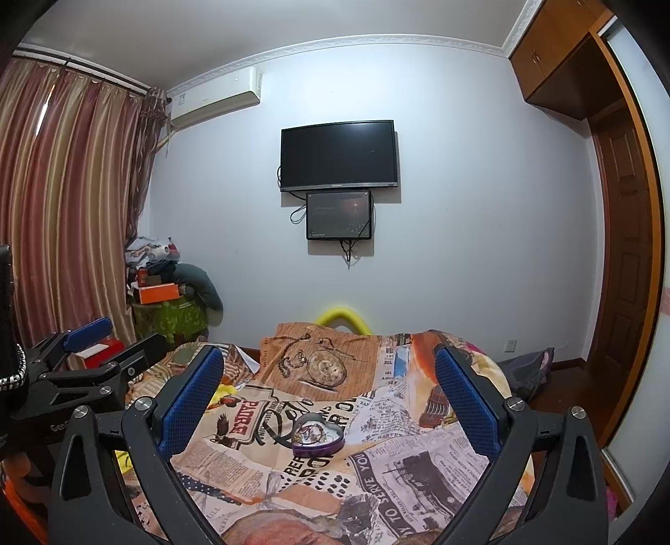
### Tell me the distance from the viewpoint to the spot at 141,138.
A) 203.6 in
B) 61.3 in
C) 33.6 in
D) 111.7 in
B

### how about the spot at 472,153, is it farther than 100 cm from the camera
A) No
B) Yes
B

